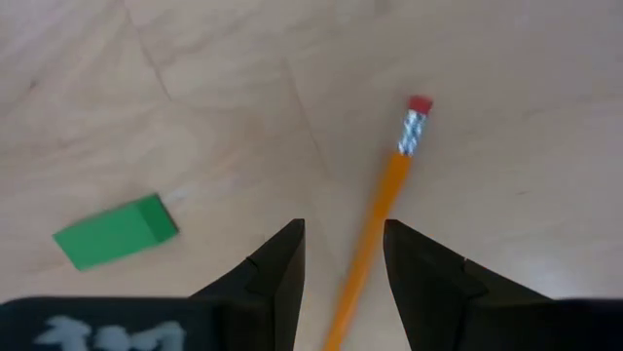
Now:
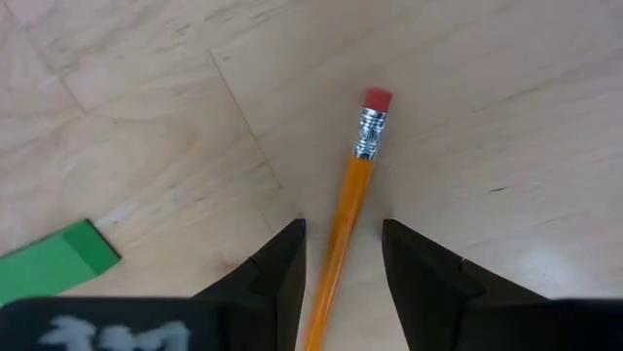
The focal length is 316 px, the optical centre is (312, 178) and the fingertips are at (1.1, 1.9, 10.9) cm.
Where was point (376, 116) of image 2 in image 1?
[417, 118]
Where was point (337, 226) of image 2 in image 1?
[374, 215]
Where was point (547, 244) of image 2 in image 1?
[557, 247]
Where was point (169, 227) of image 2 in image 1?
[224, 206]
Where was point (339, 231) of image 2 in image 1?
[375, 220]
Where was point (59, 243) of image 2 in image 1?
[132, 212]
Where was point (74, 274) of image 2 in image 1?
[139, 241]
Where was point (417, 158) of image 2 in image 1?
[450, 158]
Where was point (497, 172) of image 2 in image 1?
[519, 177]
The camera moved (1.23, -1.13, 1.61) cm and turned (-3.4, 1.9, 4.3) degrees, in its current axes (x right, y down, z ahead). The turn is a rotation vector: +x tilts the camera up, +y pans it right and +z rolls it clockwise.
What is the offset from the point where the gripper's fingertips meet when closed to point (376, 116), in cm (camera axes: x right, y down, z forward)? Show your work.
Match in image 1: (417, 118)
Lens distortion: small
Corrected for the turn = (417, 118) rotated by (3.4, -1.9, -4.3) degrees = (401, 92)
Disparity in x = 401 − 376 = 25 px
Pixels from centre = 401 − 312 = 89 px
Depth = (focal length × move right − pixels from centre × move ahead) / disparity = (316 × 1.23 − 89 × 1.61) / 25 = (388.68 − 143.29) / 25 = 245.39 / 25 = 9.8 cm
Right of the camera = (x − centre x) × depth / focal length = (376 − 312) × 9.8 / 316 = 2.0 cm
Down from the camera = (y − centre y) × depth / focal length = (116 − 178) × 9.8 / 316 = -1.9 cm
From the fingertips = (right, down, depth) − fingertips = (2.0, -1.9, 9.8) − (1.1, 1.9, 10.9) = (0.9, -3.8, -1.1) cm
Is that point where the fingertips would close? no
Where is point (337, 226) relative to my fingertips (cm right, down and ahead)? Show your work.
Match in image 1: (374, 215)
Lens distortion: small
Corrected for the turn = (374, 215) rotated by (3.4, -1.9, -4.3) degrees = (365, 192)
Disparity in y = 192 − 226 = -34 px
Pixels from centre = 192 − 178 = 14 px
Depth = (focal length × move down − pixels from centre × move ahead) / disparity = (316 × (-1.13) − 14 × 1.61) / (-34) = (-357.08 − 22.54) / (-34) = -379.62 / (-34) = 11.2 cm
Right of the camera = (x − centre x) × depth / focal length = (337 − 312) × 11.2 / 316 = 0.9 cm
Down from the camera = (y − centre y) × depth / focal length = (226 − 178) × 11.2 / 316 = 1.7 cm
From the fingertips = (right, down, depth) − fingertips = (0.9, 1.7, 11.2) − (1.1, 1.9, 10.9) = (-0.2, -0.2, 0.3) cm
Is that point where the fingertips would close? yes
